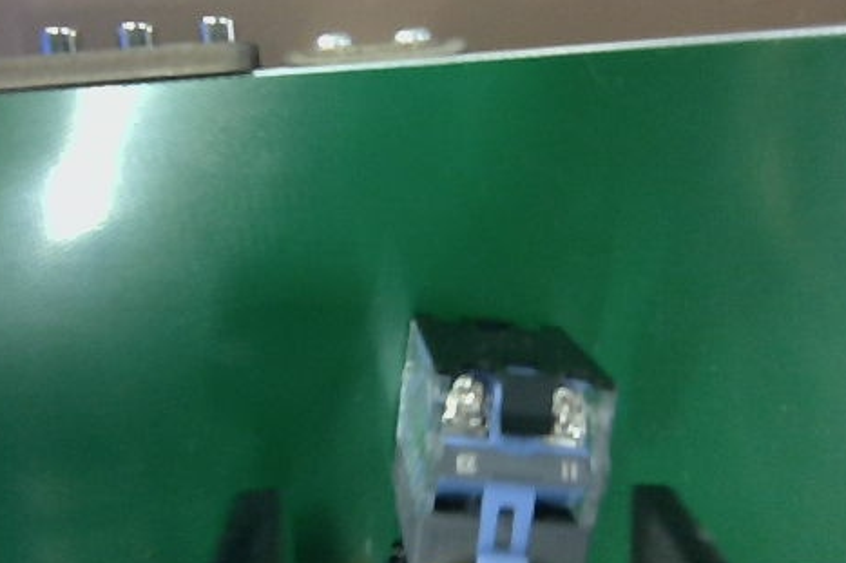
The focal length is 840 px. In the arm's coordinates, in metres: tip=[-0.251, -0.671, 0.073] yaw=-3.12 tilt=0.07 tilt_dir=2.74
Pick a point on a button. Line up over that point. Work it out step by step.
Button: pixel (504, 460)
Going straight down, the gripper lands at: (450, 528)
Error right in the picture ≈ 0.006 m
Error up in the picture ≈ 0.023 m
Picture right, in the arm's axes = (cos(yaw), sin(yaw)) = (cos(-3.12), sin(-3.12)) = (-1.000, -0.022)
Picture up, in the arm's axes = (-sin(yaw), cos(yaw)) = (0.022, -1.000)
Move = error right × picture right + error up × picture up = 0.006 × (-1.000, -0.022) + 0.023 × (0.022, -1.000) = (-0.005, -0.023) m
Target = tip + move = (-0.251, -0.671) + (-0.005, -0.023) = (-0.256, -0.694) m
Distance to move = √((-0.005)² + (-0.023)²) = 0.024 m
Lined up before the move (within 0.02 m)? 0.024 ≥ 0.02, so no
